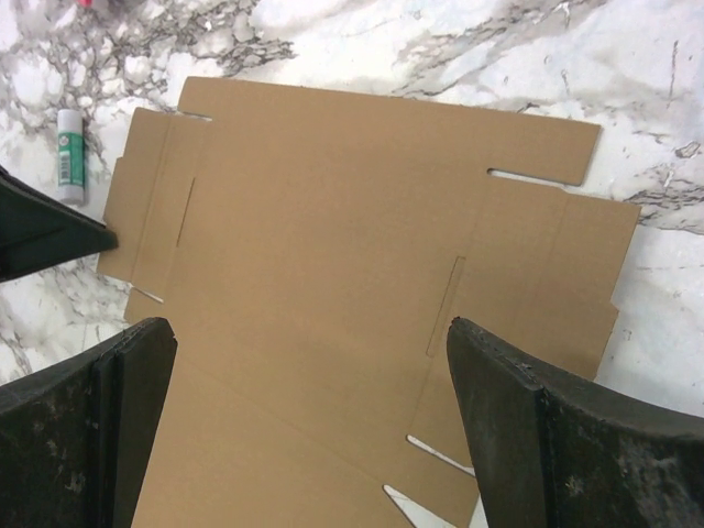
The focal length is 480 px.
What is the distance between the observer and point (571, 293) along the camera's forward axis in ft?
0.67

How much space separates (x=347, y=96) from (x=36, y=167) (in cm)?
35.7

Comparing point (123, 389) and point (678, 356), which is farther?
point (678, 356)

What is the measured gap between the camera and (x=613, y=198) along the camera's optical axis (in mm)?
200

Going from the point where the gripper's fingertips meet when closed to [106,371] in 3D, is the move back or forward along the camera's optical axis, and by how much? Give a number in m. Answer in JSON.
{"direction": "back", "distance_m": 0.048}

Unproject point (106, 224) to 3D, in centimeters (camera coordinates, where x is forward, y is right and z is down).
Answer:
(38.0, -20.2, -3.2)

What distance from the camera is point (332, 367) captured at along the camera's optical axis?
10.23 inches

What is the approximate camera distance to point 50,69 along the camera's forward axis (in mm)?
455

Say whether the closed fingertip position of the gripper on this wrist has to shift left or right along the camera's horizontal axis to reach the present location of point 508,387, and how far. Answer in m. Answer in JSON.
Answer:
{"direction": "right", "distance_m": 0.046}

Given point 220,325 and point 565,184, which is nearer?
point 565,184

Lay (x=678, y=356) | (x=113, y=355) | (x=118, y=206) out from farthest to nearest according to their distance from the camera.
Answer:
(x=118, y=206)
(x=678, y=356)
(x=113, y=355)

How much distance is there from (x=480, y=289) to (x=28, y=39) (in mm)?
543

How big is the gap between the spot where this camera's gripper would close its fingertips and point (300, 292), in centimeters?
12.8

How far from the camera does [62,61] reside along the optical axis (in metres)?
0.44

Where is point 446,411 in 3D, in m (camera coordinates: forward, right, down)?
(0.227, 0.044, 0.070)

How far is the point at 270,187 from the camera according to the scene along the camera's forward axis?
0.29 meters

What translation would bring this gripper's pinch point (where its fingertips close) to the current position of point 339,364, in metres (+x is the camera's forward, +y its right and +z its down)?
(0.109, 0.006, 0.034)

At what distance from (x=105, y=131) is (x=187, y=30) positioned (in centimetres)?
11.6

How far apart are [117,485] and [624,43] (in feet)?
0.79

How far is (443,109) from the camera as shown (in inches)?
9.45

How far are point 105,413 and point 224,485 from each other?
8.66 inches

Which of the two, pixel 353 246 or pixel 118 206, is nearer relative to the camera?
pixel 353 246

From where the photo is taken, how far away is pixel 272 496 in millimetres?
273

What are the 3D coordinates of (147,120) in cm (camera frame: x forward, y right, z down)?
(36.4, -16.0, -11.2)

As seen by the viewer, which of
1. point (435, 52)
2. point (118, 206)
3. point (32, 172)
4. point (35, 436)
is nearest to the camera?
point (35, 436)

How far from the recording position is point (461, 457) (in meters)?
0.22

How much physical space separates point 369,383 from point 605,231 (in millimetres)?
130
